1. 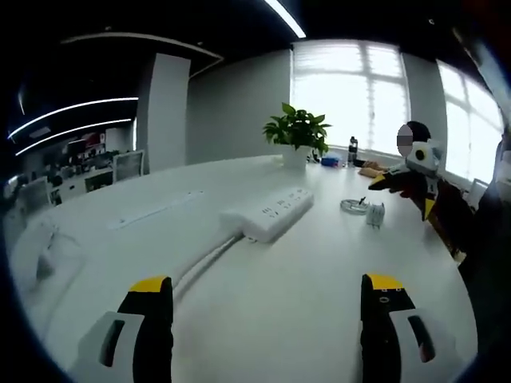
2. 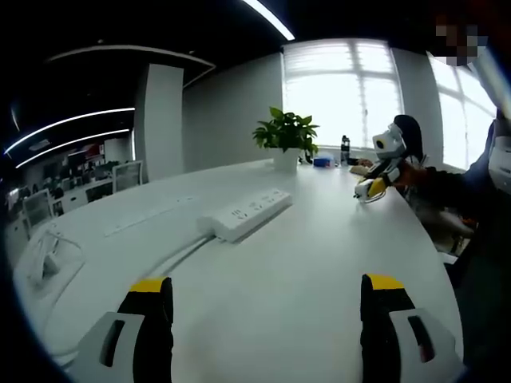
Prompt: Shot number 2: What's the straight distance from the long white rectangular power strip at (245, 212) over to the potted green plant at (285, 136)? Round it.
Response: 68 centimeters.

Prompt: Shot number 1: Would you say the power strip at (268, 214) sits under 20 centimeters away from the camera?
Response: Nope.

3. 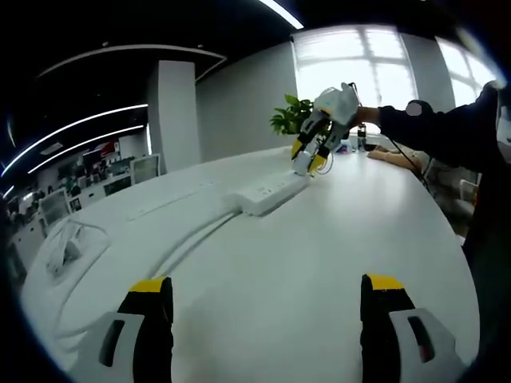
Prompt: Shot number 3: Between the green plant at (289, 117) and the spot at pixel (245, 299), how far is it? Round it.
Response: 97 centimeters.

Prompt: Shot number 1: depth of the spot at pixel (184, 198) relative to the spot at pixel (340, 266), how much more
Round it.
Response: 22 centimeters.

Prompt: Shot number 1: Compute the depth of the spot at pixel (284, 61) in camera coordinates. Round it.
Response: 199 centimeters.

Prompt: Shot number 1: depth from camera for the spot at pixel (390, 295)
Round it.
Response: 6 centimeters.

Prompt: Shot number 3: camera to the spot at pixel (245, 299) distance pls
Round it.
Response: 13 centimeters.

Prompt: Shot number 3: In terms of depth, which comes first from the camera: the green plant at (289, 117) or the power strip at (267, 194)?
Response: The power strip.

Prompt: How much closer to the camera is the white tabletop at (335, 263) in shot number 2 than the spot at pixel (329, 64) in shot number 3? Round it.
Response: 151 centimeters.

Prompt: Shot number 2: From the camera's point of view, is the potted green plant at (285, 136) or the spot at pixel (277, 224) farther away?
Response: The potted green plant at (285, 136).

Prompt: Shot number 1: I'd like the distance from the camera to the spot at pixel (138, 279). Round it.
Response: 13 centimeters.

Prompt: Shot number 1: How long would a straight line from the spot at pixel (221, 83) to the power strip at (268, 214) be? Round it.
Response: 334 centimeters.

